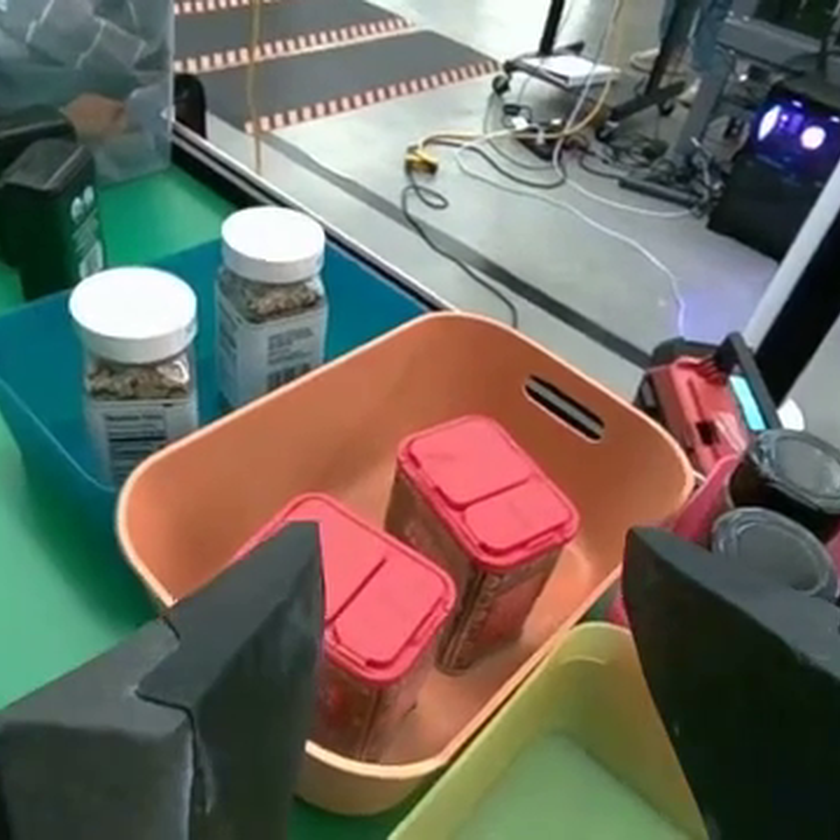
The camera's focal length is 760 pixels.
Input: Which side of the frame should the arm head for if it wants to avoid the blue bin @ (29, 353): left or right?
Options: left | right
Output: right
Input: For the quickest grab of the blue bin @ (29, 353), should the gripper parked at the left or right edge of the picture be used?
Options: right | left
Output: left
